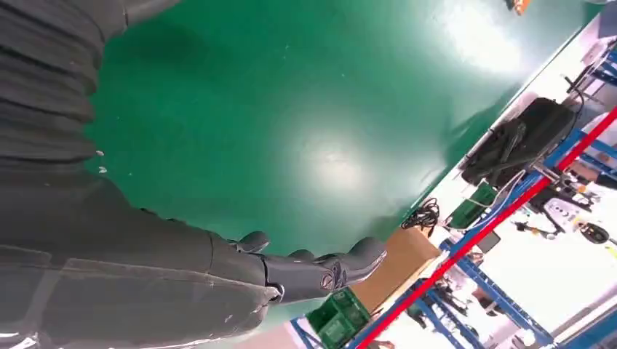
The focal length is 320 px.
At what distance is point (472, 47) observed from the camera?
41.2 cm

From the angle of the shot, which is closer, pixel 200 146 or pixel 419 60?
pixel 200 146

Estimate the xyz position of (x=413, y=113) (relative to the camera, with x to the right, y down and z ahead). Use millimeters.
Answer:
(149, -89, 444)

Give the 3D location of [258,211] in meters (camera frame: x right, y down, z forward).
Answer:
(-0.059, 0.042, 0.378)

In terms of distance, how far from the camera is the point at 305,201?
1.408ft

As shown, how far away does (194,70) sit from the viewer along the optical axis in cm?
20.5

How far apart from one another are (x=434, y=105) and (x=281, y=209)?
275 millimetres

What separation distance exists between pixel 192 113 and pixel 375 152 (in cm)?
29.4

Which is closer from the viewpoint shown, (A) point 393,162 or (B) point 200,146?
(B) point 200,146

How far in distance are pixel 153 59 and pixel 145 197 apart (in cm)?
11.9

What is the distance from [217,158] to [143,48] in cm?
11.2

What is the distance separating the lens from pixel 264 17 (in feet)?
0.682

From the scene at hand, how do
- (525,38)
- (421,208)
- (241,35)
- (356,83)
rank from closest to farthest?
(241,35)
(356,83)
(525,38)
(421,208)

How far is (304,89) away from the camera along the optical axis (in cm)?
27.7

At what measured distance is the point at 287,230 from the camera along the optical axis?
18.14 inches

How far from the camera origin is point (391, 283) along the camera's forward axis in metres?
0.821

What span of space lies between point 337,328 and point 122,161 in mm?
2863

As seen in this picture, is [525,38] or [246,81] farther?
[525,38]

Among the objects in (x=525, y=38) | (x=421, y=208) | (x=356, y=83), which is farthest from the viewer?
(x=421, y=208)

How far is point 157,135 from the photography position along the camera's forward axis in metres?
0.221

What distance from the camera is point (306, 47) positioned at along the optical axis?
24.7 cm

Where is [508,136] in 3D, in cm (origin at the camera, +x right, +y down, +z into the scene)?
(47.0, -9.5, 73.3)

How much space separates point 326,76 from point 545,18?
17.30 inches
